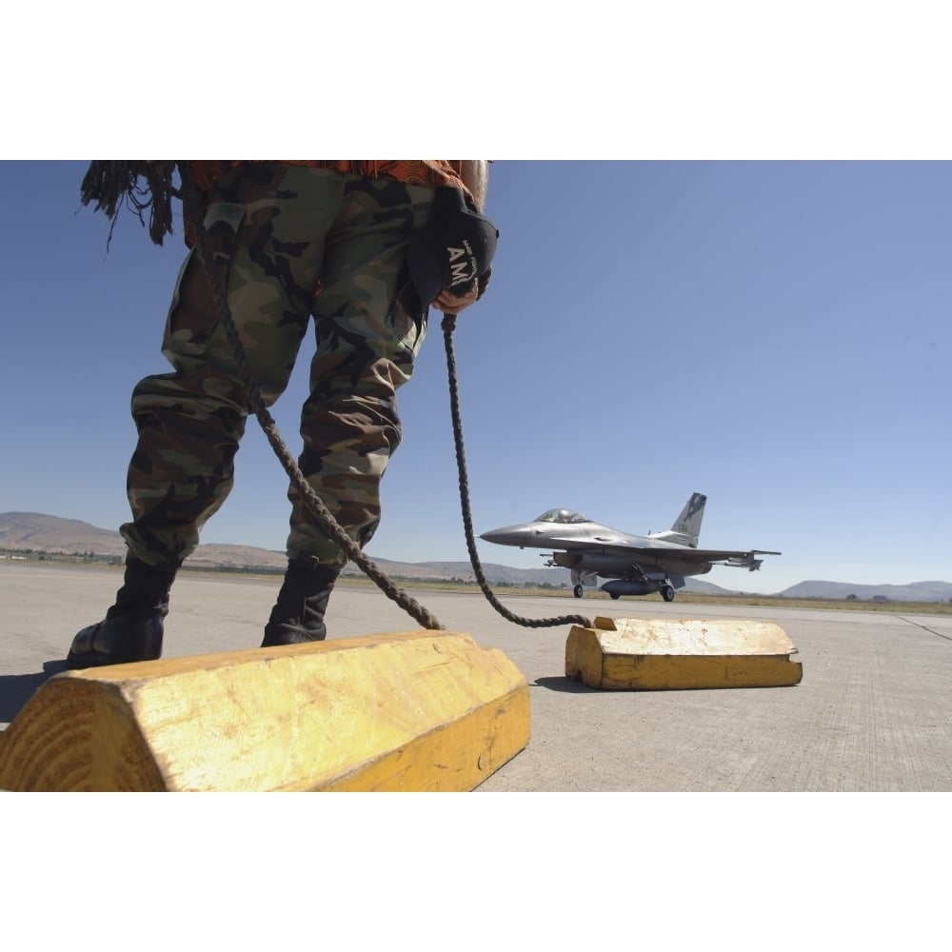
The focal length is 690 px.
Is the orange shirt located at (353, 168) located more distant from the camera compared to the wooden wheel chock located at (680, 654)?
a. Yes
b. No
Answer:
b
farther from camera: the camouflage pant located at (272, 314) than point (68, 763)?
a. No
b. Yes
Answer:
b
Is it more than 0.5 meters from the camera to point (215, 429)?
a. Yes
b. No
Answer:
a
Give the depth of point (147, 508) relative to the camera.
a. 1.81 meters
b. 1.28 meters
c. 2.58 meters
d. 0.90 meters
Answer:
b
Give me the depth of point (139, 491).
a. 3.00 meters
b. 0.83 meters
c. 1.27 meters
d. 1.95 meters
Answer:
c
Point (68, 763) is how far from the camouflage pant located at (272, 314)?
a. 0.41 meters
b. 0.88 meters
Answer:
b
